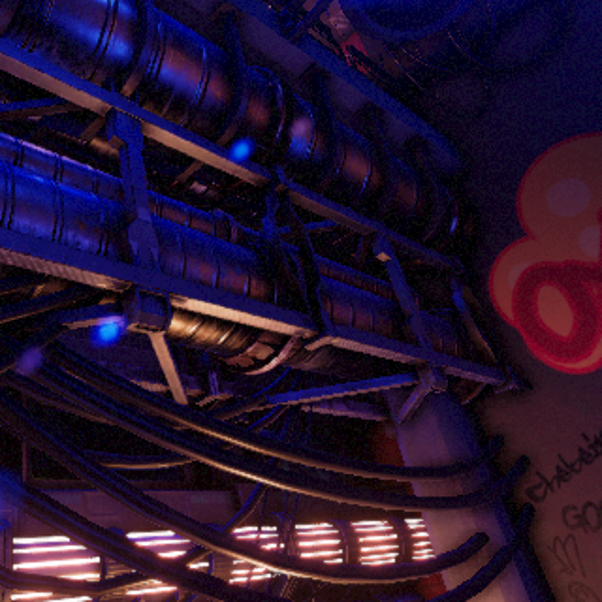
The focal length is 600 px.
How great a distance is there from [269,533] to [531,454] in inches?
182

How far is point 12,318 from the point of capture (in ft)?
14.5

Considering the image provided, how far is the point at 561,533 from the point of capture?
11.0m

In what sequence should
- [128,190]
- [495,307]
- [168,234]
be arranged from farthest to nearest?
1. [495,307]
2. [168,234]
3. [128,190]

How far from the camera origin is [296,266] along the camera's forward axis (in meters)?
7.48

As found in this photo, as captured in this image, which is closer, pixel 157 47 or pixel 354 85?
pixel 157 47

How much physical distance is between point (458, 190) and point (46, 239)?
1021cm

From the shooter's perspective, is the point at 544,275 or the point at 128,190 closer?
the point at 128,190

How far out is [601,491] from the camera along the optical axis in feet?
35.4

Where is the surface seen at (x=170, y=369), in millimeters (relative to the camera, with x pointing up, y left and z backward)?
(-721, 1432, -6448)

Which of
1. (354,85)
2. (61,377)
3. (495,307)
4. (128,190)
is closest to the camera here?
(61,377)

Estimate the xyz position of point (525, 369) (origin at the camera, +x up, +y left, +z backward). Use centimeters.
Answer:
(-110, -377, -1174)

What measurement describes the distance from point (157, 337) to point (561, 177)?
905cm

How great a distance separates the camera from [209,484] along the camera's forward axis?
1116cm

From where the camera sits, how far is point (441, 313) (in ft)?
37.6

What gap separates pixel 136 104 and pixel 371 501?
207 inches

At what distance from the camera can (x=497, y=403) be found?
11.9 m

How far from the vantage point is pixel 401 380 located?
8851mm

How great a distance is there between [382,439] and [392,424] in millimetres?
4278

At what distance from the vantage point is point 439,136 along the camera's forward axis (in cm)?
1246

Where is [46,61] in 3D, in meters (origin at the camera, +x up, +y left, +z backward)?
(2.38, 2.51, -5.38)

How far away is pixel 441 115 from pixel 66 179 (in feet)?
31.4

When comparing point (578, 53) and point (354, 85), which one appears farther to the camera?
point (578, 53)
